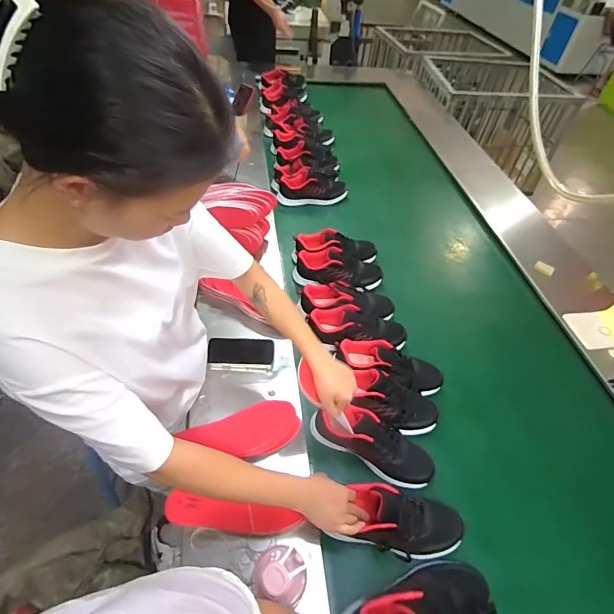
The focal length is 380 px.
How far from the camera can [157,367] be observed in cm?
63.0

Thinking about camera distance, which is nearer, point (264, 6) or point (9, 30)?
point (9, 30)

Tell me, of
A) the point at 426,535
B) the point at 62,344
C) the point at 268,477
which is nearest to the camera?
the point at 62,344

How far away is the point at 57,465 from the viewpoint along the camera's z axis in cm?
131.2

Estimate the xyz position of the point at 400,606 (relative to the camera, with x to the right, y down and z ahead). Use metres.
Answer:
(0.142, 0.456, 0.582)

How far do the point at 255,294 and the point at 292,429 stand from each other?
293 millimetres

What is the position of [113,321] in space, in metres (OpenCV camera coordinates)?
(-0.266, 0.020, 0.527)

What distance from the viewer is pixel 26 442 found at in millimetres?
1422

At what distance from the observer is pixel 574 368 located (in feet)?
3.446

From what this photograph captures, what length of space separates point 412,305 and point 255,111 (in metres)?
1.278

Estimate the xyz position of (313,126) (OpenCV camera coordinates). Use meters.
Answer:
(0.028, -0.811, 1.716)

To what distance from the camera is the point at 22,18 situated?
299 mm

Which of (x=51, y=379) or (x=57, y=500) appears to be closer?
(x=51, y=379)

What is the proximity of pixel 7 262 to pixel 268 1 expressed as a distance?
8.544ft

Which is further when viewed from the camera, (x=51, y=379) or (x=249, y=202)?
(x=249, y=202)

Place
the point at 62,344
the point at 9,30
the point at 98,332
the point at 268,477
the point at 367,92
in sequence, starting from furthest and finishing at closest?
1. the point at 367,92
2. the point at 268,477
3. the point at 98,332
4. the point at 62,344
5. the point at 9,30

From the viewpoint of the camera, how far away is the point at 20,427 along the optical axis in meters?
1.433

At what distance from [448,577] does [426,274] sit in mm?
917

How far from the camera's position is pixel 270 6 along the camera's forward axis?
2273 millimetres

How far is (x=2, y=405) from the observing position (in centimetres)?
159.3

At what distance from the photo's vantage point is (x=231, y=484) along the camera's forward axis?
576mm

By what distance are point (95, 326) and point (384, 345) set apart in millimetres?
627

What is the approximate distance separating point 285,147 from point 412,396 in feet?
3.738
